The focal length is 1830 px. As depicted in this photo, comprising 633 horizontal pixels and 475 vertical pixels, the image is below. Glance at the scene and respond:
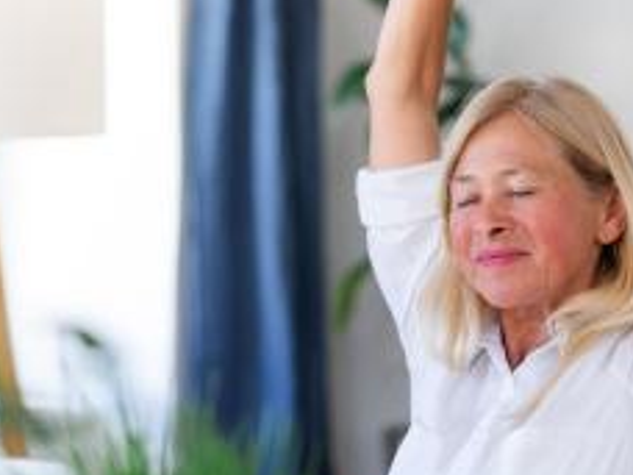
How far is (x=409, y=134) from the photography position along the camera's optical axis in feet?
6.62

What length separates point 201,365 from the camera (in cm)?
479

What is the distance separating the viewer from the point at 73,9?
3.47 m

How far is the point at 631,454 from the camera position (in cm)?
176

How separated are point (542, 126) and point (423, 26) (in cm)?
17

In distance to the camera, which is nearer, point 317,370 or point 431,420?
point 431,420

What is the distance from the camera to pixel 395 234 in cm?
204

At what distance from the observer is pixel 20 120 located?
3.38m

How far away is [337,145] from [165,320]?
0.89 metres

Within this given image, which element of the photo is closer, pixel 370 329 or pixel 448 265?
pixel 448 265

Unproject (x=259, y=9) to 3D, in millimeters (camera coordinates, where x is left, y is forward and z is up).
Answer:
(151, 4835, 603)

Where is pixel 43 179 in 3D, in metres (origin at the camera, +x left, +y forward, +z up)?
(0.70, 4.66, 0.15)

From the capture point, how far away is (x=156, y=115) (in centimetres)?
479

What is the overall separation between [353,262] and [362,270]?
15.2 inches

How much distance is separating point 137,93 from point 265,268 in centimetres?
57

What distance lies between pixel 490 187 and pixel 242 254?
2912 millimetres

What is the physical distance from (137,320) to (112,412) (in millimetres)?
4428

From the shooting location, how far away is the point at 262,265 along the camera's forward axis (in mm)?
4846

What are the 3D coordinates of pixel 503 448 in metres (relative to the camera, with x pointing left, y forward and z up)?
(-0.18, 1.79, -0.21)

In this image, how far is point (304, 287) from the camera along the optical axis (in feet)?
16.7

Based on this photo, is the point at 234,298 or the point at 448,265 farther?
the point at 234,298
